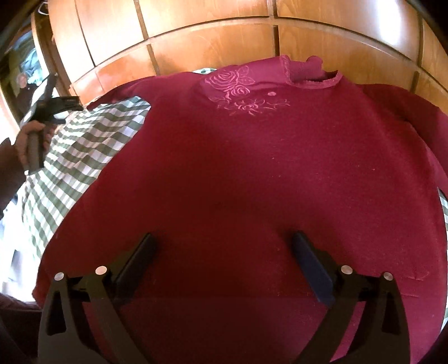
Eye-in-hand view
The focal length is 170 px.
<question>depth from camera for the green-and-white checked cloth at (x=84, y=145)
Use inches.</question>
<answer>Approximately 10.4 inches.</answer>
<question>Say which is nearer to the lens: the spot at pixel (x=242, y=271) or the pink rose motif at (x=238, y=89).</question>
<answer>The spot at pixel (x=242, y=271), I think.</answer>
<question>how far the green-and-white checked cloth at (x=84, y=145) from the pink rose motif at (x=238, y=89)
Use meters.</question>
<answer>approx 0.317 meters</answer>
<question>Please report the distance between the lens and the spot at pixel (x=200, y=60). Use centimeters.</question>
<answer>Its depth is about 44.4 centimeters.</answer>
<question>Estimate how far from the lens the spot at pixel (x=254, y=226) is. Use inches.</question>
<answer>Close to 4.4 inches.</answer>
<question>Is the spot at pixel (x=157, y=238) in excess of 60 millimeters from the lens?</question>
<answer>Yes.</answer>
